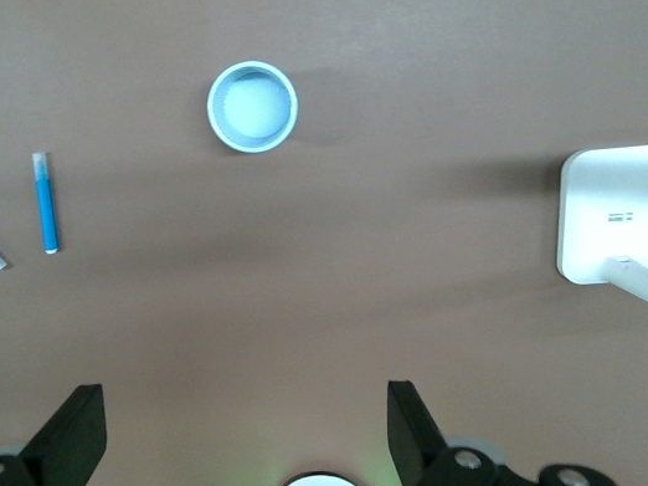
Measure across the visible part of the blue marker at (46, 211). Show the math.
True size ≈ 12.8 cm
Endpoints: (39, 154), (52, 252)
Size in pixels = √((52 - 39)² + (252 - 154)²) = 99 px
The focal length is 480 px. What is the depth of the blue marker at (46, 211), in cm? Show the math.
Distance from the camera = focal length × true size / size in pixels = 480 × 12.8 / 99 = 62.1 cm
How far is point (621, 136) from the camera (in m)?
0.564
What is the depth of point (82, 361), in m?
0.678
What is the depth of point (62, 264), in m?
0.640
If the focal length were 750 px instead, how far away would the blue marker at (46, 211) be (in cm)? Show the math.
Distance from the camera = focal length × true size / size in pixels = 750 × 12.8 / 99 = 97.0 cm
